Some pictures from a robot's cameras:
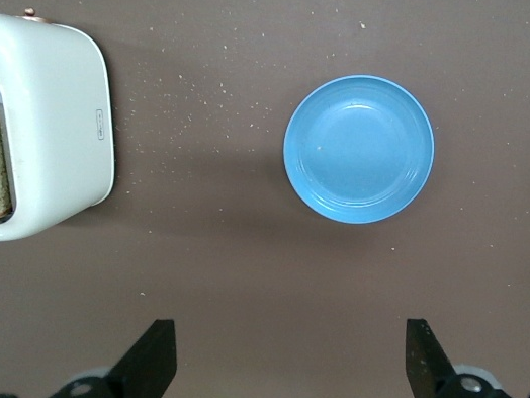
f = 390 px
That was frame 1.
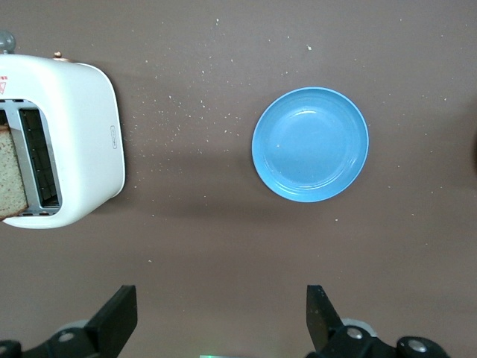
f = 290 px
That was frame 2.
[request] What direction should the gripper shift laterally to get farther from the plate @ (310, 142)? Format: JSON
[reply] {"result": "left"}
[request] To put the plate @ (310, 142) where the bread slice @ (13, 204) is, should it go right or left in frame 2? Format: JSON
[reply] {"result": "left"}
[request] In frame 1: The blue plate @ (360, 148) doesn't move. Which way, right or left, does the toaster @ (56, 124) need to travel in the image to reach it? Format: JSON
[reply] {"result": "right"}
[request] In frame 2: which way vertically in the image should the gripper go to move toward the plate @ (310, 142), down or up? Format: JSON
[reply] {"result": "up"}
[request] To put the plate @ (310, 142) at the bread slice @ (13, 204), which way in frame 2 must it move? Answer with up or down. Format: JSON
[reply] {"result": "down"}
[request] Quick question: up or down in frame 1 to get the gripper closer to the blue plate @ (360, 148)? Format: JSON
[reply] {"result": "up"}
